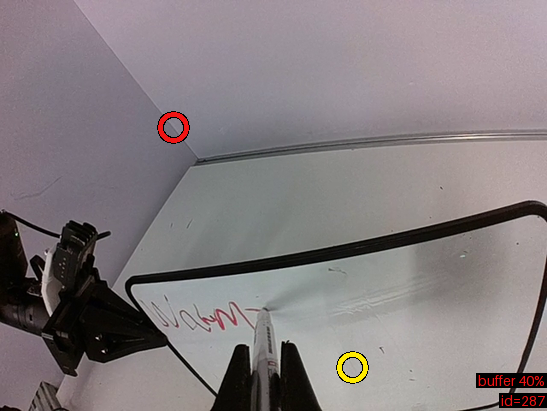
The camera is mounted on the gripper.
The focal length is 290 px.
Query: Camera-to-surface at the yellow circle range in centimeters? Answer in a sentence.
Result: The distance from the camera to the surface at the yellow circle comes out to 18.1 cm.
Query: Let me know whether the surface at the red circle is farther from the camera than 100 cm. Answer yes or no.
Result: no
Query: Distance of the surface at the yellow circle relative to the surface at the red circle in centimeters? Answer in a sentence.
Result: Taking depth into account, the surface at the red circle and the surface at the yellow circle are 75.4 cm apart.
